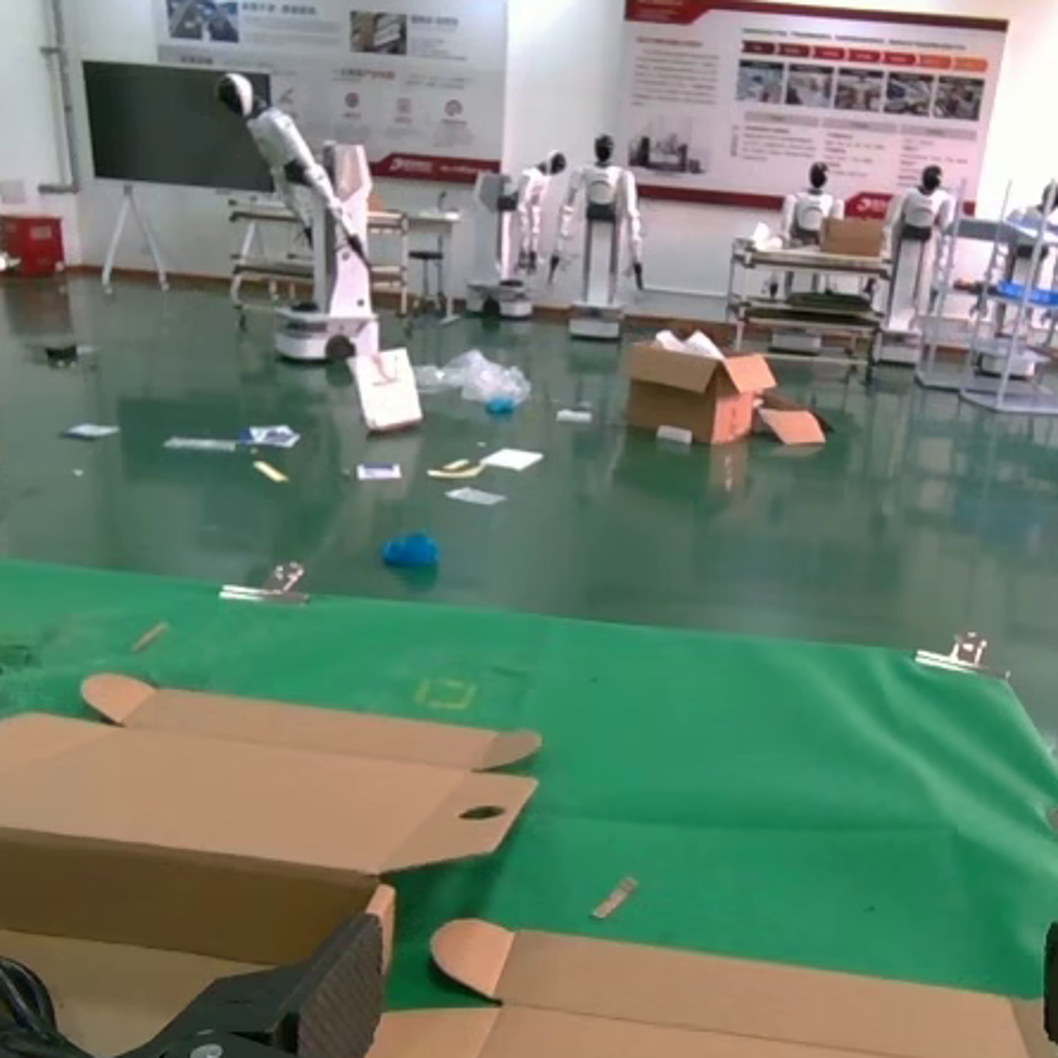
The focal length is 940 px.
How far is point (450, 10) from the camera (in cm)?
679.8
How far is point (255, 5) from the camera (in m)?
7.006
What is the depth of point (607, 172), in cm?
686.4
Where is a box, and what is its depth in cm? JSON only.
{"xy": [693, 393], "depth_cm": 434.7}
